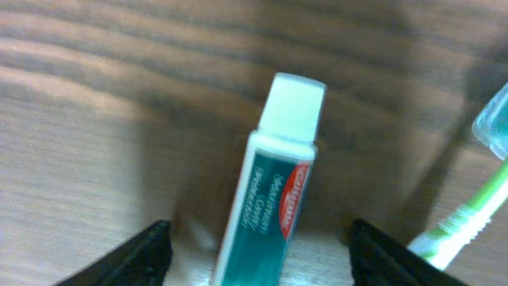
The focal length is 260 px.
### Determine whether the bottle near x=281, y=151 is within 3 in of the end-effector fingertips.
yes

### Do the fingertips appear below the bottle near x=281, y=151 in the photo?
yes

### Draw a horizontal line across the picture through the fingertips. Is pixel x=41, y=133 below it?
no

